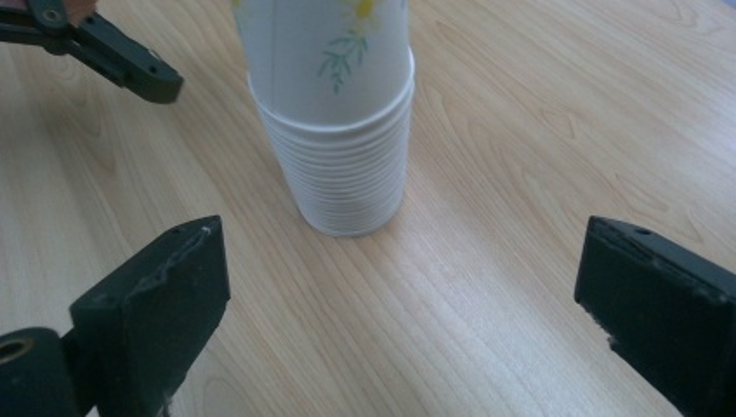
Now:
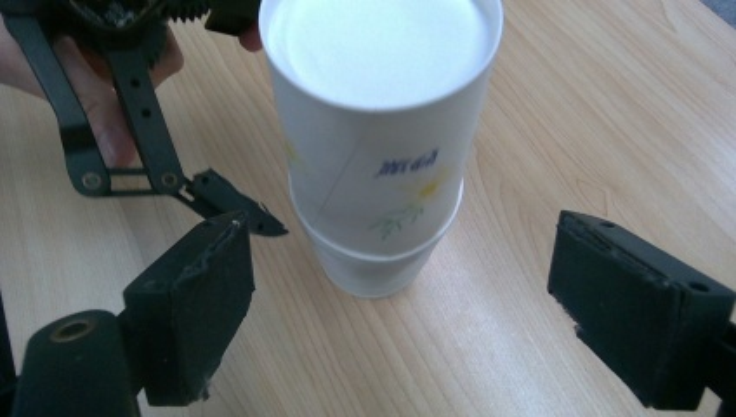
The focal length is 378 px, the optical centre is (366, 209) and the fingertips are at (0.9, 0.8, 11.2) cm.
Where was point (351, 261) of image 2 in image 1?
[311, 146]
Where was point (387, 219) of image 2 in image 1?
[333, 55]
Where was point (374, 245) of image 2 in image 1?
[329, 109]
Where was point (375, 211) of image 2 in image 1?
[318, 43]
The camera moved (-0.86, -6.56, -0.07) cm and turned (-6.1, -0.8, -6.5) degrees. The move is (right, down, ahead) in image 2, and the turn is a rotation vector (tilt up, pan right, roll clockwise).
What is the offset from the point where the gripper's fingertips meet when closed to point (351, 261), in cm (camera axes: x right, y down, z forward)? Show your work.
In image 1: (311, 146)
Lens distortion: small
Without the rotation = (311, 146) rotated by (6.1, 0.8, 6.5) degrees = (325, 98)
Parallax in y = 98 - 261 = -163 px
Pixels from centre = 98 - 209 = -111 px
Depth = (focal length * move down - pixels from centre * move ahead) / parallax = (378 * (-6.56) - (-111) * (-0.07)) / (-163) = (-2479.68 - 7.77) / (-163) = -2487.45 / (-163) = 15.3 cm
Right of the camera = (x - centre x) * depth / focal length = (351 - 366) * 15.3 / 378 = -0.6 cm
Down from the camera = (y - centre y) * depth / focal length = (261 - 209) * 15.3 / 378 = 2.1 cm
Offset = (right, down, depth) - fingertips = (-0.6, 2.1, 15.3) - (0.9, 0.8, 11.2) = (-1.5, 1.3, 4.1) cm
Between the fingers? no
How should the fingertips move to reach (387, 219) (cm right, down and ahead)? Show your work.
In image 1: (333, 55)
Lens distortion: small
Without the rotation = (333, 55) rotated by (6.1, 0.8, 6.5) degrees = (358, 3)
Parallax in y = 3 - 219 = -216 px
Pixels from centre = 3 - 209 = -206 px
Depth = (focal length * move down - pixels from centre * move ahead) / parallax = (378 * (-6.56) - (-206) * (-0.07)) / (-216) = (-2479.68 - 14.42) / (-216) = -2494.1 / (-216) = 11.5 cm
Right of the camera = (x - centre x) * depth / focal length = (387 - 366) * 11.5 / 378 = 0.6 cm
Down from the camera = (y - centre y) * depth / focal length = (219 - 209) * 11.5 / 378 = 0.3 cm
Offset = (right, down, depth) - fingertips = (0.6, 0.3, 11.5) - (0.9, 0.8, 11.2) = (-0.3, -0.5, 0.3) cm
Between the fingers? yes
